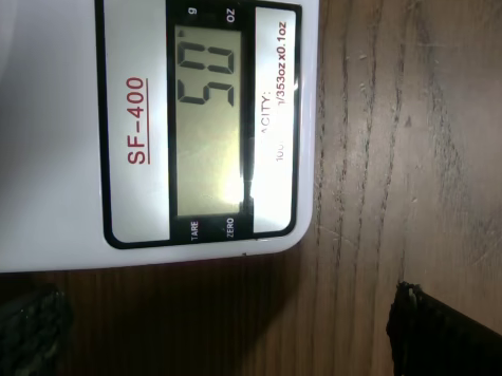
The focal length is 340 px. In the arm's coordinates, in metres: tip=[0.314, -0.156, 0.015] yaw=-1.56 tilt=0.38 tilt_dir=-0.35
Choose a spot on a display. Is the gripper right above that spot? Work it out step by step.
Display: pixel (206, 47)
Spot straight below the gripper: (220, 273)
Offset right in the image ≈ -0.006 m
Offset up in the image ≈ 0.072 m
Image right, in the arm's axes = (cos(yaw), sin(yaw)) = (cos(-1.56), sin(-1.56)) = (0.011, -1.000)
Image up, in the arm's axes = (-sin(yaw), cos(yaw)) = (1.000, 0.011)
Move = offset right · image right + offset up · image up = -0.006 · (0.011, -1.000) + 0.072 · (1.000, 0.011) = (0.072, 0.007) m
Target = tip + move = (0.314, -0.156) + (0.072, 0.007) = (0.386, -0.149) m
Length of the move = √(0.072² + 0.007²) = 0.072 m
Lined up (within 0.02 m)? 0.072 ≥ 0.02, so no
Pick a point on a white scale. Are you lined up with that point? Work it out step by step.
White scale: pixel (133, 164)
Spot straight below the gripper: (220, 273)
Offset right in the image ≈ -0.026 m
Offset up in the image ≈ 0.039 m
Image right, in the arm's axes = (cos(yaw), sin(yaw)) = (cos(-1.56), sin(-1.56)) = (0.011, -1.000)
Image up, in the arm's axes = (-sin(yaw), cos(yaw)) = (1.000, 0.011)
Move = offset right · image right + offset up · image up = -0.026 · (0.011, -1.000) + 0.039 · (1.000, 0.011) = (0.039, 0.026) m
Target = tip + move = (0.314, -0.156) + (0.039, 0.026) = (0.353, -0.130) m
Length of the move = √(0.039² + 0.026²) = 0.047 m
Lined up (within 0.02 m)? 0.047 ≥ 0.02, so no
